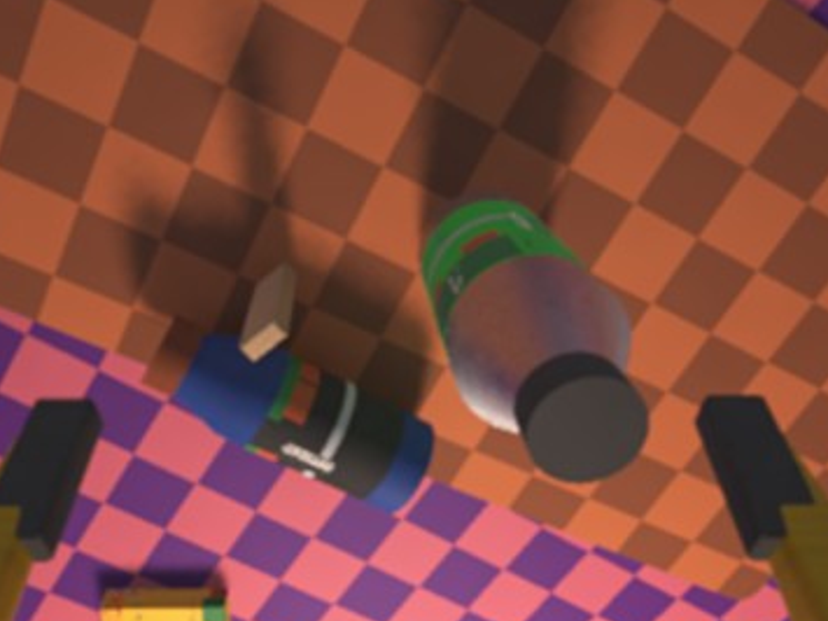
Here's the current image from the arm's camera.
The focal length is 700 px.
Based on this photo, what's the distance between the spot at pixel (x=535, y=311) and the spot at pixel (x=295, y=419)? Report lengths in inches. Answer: 4.7
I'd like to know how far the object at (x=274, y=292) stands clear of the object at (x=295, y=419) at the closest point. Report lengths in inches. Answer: 0.5
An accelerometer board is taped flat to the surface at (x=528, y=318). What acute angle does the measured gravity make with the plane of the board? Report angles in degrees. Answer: 27
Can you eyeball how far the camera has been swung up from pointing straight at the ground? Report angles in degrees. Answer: 24
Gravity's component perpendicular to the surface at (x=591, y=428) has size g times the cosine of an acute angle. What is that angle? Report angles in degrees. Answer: 0
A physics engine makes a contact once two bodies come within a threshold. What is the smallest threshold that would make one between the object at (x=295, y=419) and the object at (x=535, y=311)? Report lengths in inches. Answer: 1.7
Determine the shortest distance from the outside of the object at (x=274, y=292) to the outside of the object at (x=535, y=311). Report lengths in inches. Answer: 2.0
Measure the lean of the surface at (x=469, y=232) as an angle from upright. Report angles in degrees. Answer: 0
